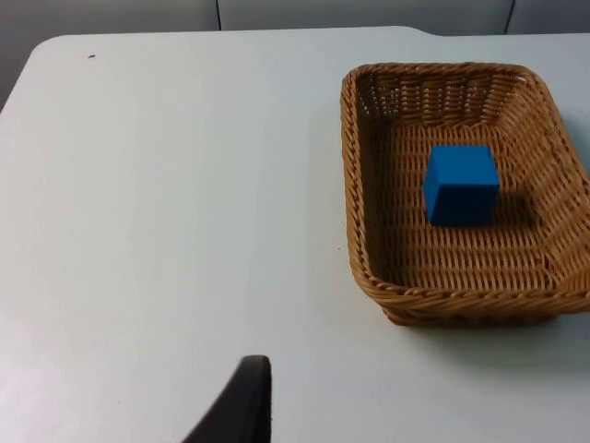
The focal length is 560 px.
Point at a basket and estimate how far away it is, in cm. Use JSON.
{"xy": [519, 269], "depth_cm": 47.3}
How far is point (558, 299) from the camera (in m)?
0.384
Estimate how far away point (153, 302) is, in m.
0.473
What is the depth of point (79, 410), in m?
0.413
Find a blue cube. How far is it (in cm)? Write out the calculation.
Pixel: (462, 184)
Edges: (460, 225), (462, 146)
Apparent size = sqrt((462 - 460)**2 + (225 - 146)**2) = 79 px
Real size ~ 6.9 cm
Depth = focal length * real size / apparent size = 560 * 6.9 / 79 = 48.9 cm
